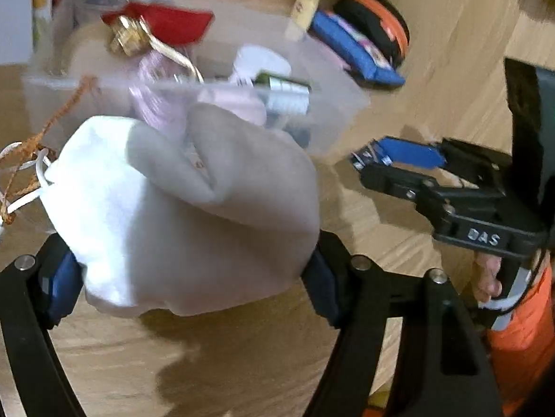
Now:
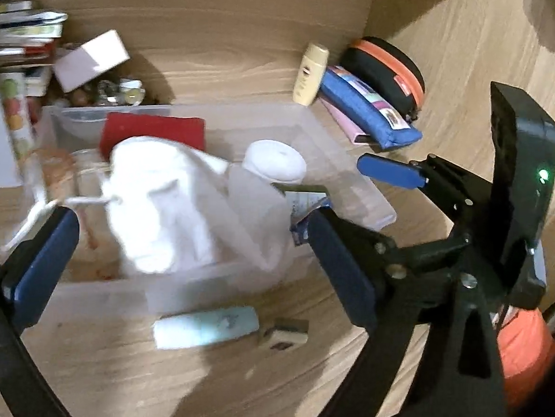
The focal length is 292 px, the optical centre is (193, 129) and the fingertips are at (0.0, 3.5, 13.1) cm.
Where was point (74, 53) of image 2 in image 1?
out of view
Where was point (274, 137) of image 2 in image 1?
[265, 46]
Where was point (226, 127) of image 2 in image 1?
[223, 31]
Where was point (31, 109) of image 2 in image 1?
out of view
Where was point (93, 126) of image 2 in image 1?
[108, 9]
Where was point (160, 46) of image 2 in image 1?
out of view
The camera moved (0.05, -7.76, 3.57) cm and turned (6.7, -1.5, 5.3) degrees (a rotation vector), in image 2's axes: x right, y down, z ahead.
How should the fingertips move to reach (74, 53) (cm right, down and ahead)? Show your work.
Match in image 1: out of view, so can't triangulate
Estimated depth: about 25.5 cm
Right of the camera: about -11.3 cm
Down from the camera: about -7.2 cm
Offset = (right, down, depth) - fingertips = (-11.3, -7.2, 25.5) - (0.0, 3.5, 13.1) = (-11.3, -10.7, 12.4) cm
Between the fingers? no
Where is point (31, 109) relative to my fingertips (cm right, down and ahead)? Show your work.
Match in image 1: out of view, so can't triangulate
Estimated depth: about 23.2 cm
Right of the camera: about -14.5 cm
Down from the camera: about -1.8 cm
Offset = (right, down, depth) - fingertips = (-14.5, -1.8, 23.2) - (0.0, 3.5, 13.1) = (-14.5, -5.3, 10.1) cm
Between the fingers? no
